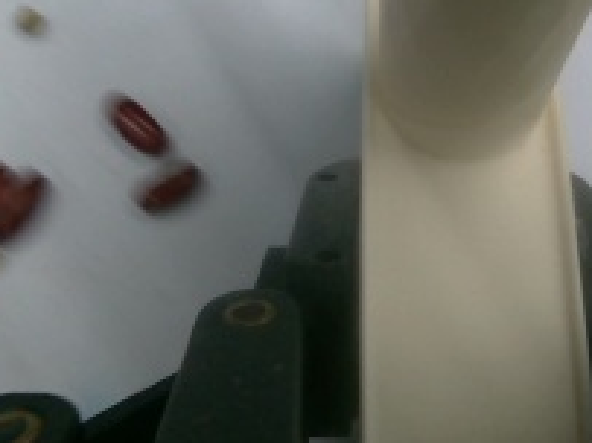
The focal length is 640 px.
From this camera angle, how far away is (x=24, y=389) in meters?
0.13

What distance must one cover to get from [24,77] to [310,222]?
9.1cm

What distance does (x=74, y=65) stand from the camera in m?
0.16

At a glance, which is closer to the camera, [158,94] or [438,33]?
[438,33]

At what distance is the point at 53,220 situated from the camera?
5.58 inches

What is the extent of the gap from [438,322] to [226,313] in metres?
0.03

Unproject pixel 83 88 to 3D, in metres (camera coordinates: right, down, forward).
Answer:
(-0.049, -0.031, 0.155)

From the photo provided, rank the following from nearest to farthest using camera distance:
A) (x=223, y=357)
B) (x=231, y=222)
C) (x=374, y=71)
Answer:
1. (x=223, y=357)
2. (x=374, y=71)
3. (x=231, y=222)

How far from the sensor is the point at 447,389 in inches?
2.88

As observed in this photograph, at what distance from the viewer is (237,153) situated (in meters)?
0.16

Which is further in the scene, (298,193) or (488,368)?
(298,193)

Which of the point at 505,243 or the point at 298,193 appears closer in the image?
the point at 505,243

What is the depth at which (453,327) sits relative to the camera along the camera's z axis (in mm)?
76

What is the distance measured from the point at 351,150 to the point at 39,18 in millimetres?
83

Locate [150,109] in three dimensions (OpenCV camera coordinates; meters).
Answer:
(-0.034, -0.027, 0.159)

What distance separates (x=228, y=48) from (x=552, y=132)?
4.26 inches

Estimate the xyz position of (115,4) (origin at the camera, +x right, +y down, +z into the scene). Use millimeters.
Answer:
(-45, -55, 166)

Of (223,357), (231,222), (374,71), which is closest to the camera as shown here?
(223,357)

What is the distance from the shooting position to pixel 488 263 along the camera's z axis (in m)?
0.08

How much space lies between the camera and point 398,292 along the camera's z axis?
7.9cm

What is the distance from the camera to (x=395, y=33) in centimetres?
7.9

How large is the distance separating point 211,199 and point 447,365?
9.3 centimetres

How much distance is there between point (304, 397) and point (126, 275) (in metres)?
0.09
